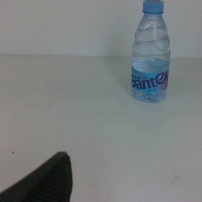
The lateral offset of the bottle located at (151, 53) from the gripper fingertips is 0.7 in to the right.
